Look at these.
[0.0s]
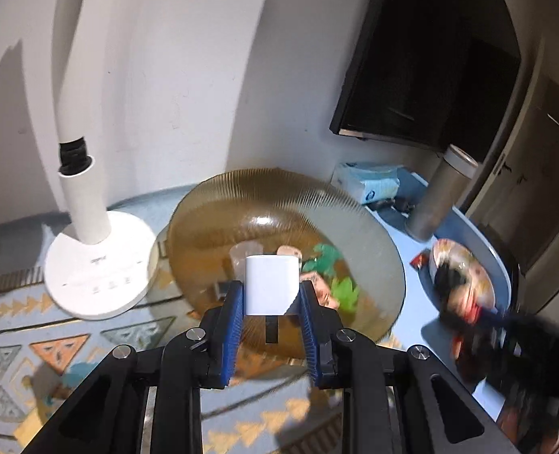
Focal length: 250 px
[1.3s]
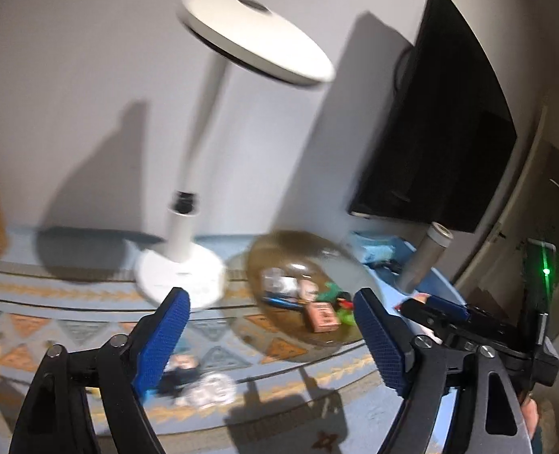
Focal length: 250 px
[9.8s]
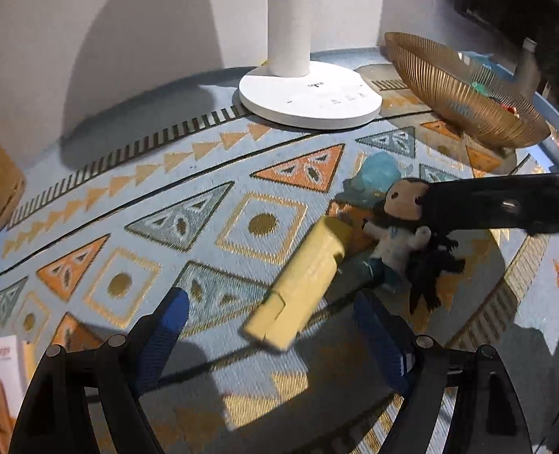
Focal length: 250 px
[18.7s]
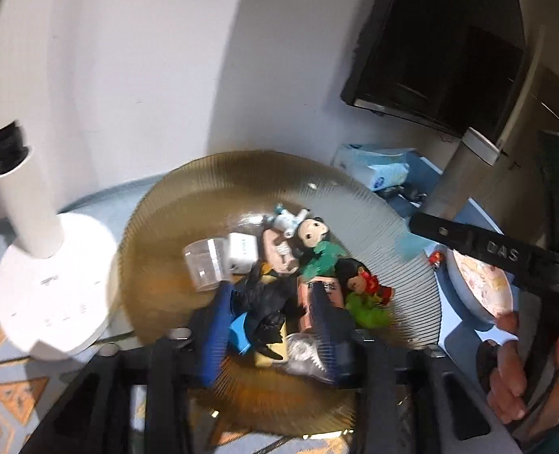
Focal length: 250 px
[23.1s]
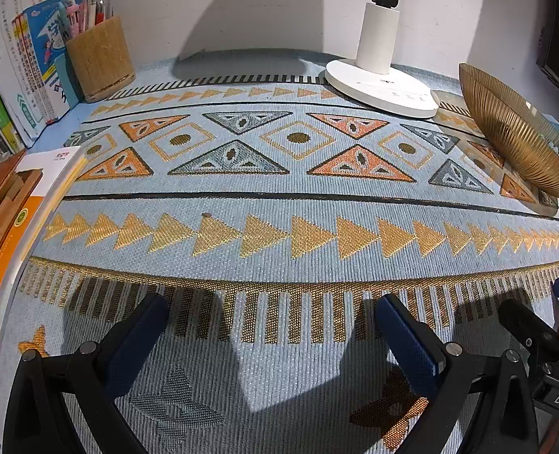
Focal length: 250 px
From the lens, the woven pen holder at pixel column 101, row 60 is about 22.5 cm away.
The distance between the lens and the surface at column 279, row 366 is 9.7 cm.
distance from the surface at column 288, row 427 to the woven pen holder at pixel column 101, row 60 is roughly 44.2 cm
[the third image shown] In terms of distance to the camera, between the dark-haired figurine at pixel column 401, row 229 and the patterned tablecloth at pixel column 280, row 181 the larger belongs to the patterned tablecloth.
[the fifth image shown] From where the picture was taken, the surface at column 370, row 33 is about 22.9 cm away.
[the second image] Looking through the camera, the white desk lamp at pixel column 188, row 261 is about 41.8 cm away.
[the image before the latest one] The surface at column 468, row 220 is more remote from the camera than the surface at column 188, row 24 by 22.7 cm.
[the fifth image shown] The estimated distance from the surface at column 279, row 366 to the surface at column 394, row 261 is 8.4 cm.
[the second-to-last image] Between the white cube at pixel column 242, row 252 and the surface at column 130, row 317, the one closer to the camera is the surface at column 130, row 317.
